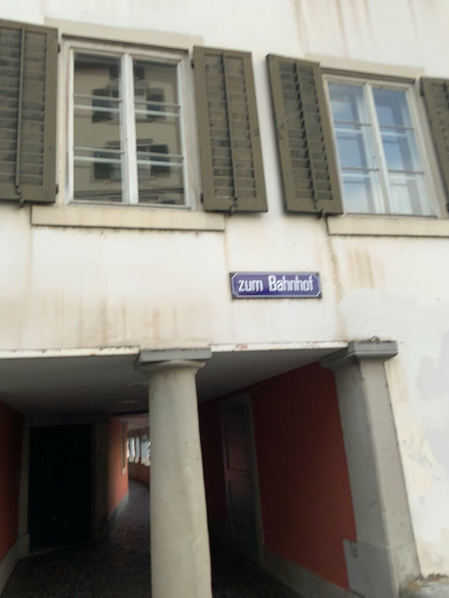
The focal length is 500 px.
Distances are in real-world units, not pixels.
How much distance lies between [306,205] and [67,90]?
2.11 m

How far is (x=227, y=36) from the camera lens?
14.6 feet

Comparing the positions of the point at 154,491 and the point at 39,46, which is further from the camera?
the point at 39,46

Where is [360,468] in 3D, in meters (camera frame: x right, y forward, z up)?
(1.07, 3.95, -1.33)

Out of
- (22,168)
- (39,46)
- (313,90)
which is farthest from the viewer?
(313,90)

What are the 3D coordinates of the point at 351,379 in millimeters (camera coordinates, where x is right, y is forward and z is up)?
(1024, 4046, -648)

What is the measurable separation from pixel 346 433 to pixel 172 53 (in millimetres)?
3509

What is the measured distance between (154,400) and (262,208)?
173 cm

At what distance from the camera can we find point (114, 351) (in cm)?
343

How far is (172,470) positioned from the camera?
333 centimetres

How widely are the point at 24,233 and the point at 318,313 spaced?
2.25m

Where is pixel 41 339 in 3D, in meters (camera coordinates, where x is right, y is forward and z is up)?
(-1.21, 3.33, -0.27)

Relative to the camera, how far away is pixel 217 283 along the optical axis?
3.78m

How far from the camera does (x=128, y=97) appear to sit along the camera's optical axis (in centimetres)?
410

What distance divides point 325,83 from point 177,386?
10.2ft

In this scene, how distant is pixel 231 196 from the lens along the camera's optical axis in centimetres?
396

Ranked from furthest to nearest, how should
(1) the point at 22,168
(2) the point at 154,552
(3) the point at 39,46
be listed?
(3) the point at 39,46
(1) the point at 22,168
(2) the point at 154,552

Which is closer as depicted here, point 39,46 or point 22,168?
point 22,168

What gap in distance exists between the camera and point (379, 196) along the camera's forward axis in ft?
14.9

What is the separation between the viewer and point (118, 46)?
13.7 ft

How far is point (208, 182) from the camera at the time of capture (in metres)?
3.94

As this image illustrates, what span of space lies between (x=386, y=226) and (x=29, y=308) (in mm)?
2962

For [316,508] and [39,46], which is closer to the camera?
[39,46]
